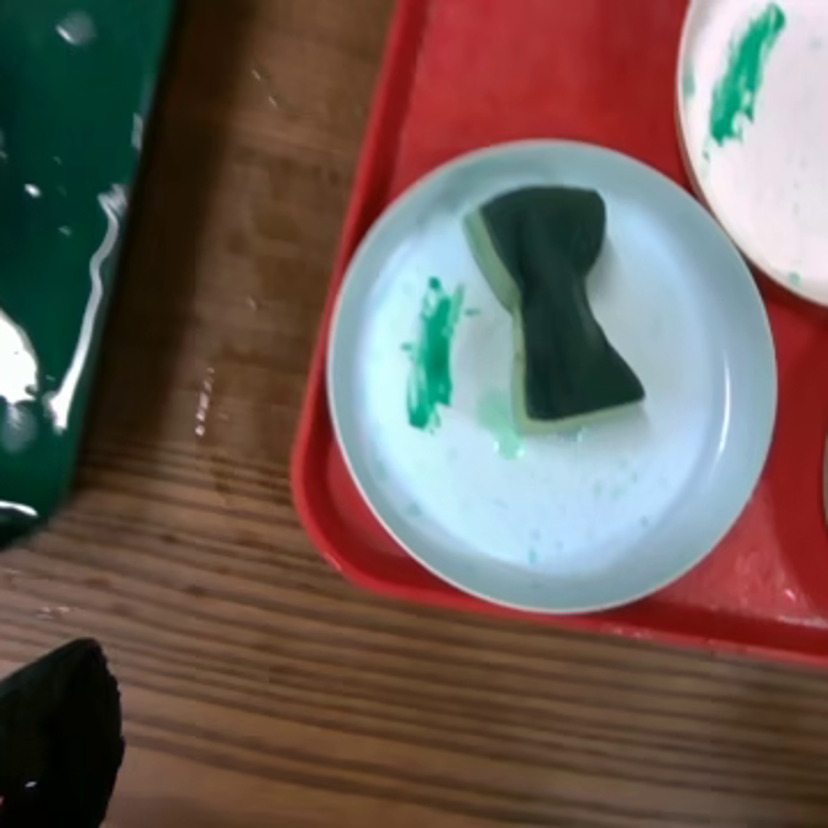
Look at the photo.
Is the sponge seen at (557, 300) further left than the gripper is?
No
